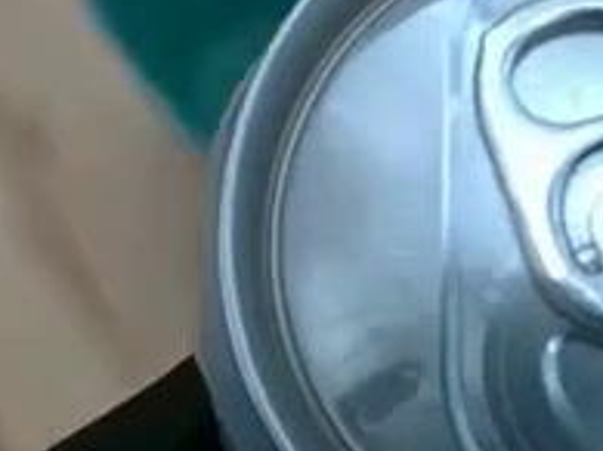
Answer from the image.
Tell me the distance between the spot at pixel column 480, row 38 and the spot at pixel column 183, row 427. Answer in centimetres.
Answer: 4.0
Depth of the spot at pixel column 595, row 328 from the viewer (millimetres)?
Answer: 73
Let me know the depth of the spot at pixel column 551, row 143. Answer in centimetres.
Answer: 7.5
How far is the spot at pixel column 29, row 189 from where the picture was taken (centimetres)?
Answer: 38.3
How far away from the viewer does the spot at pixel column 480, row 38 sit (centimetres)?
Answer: 8.0
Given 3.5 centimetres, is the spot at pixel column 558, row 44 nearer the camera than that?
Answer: no
